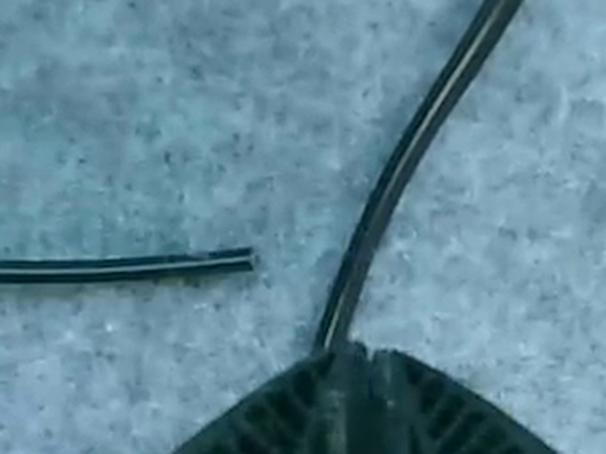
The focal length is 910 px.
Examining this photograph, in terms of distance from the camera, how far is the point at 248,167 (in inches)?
5.55

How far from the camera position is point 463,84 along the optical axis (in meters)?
0.133

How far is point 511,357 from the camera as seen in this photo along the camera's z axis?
5.57 inches

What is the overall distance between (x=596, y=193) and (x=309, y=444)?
5.9cm

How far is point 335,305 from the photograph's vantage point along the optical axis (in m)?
0.142

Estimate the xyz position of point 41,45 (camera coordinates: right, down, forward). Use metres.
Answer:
(-0.038, -0.027, 0.141)

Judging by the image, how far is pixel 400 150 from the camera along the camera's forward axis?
136 mm

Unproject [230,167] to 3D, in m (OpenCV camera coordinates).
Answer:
(-0.011, -0.009, 0.141)

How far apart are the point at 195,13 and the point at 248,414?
0.060m

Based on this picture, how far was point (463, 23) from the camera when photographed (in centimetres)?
13.2

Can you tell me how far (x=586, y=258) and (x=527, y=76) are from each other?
3.0 centimetres

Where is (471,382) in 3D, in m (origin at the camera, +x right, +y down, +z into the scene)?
(0.026, 0.025, 0.143)

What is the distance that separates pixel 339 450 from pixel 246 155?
4.9 cm

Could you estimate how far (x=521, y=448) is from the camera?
105 millimetres

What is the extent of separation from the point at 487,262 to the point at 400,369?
25mm

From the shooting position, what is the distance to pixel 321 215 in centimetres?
14.1

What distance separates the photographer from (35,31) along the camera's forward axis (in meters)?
0.141
